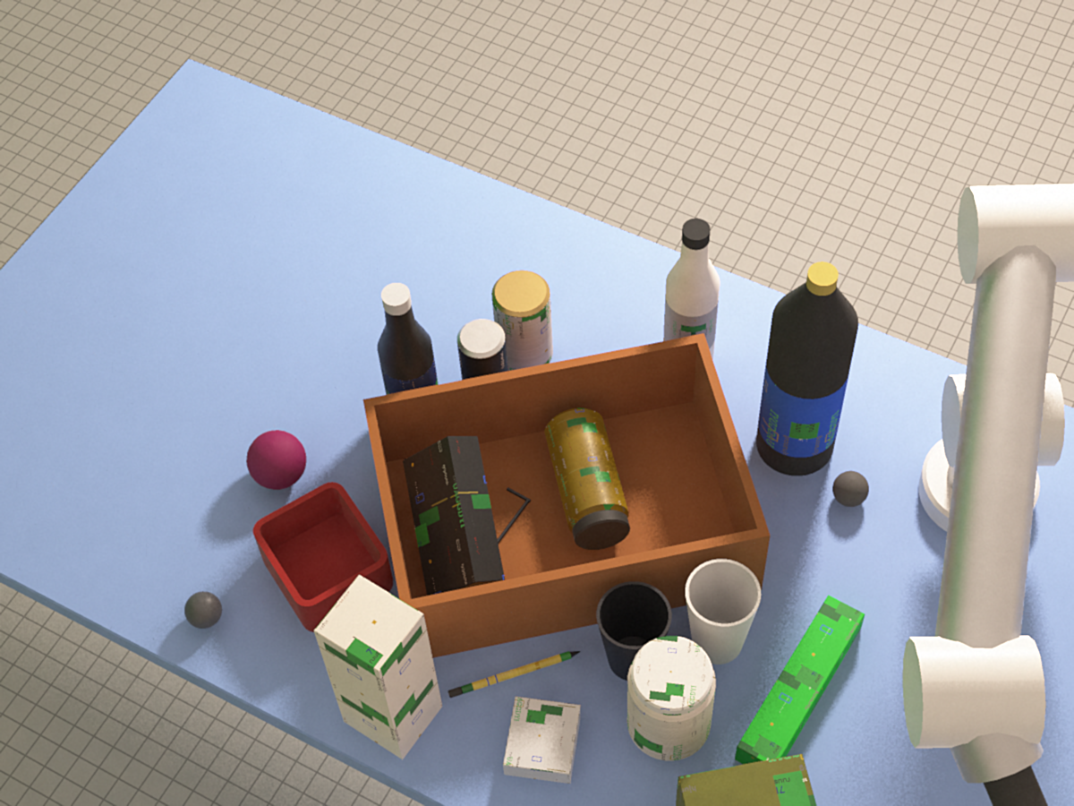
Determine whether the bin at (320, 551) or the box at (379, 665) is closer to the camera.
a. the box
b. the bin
a. the box
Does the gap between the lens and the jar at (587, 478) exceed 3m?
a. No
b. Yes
a. No
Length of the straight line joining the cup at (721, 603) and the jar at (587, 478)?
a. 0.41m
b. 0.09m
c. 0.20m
c. 0.20m
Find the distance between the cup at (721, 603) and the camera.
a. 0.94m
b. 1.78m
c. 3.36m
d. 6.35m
b. 1.78m
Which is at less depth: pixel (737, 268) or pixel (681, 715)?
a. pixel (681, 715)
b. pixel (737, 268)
a. pixel (681, 715)
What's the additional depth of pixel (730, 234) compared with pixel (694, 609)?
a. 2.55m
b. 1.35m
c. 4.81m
b. 1.35m
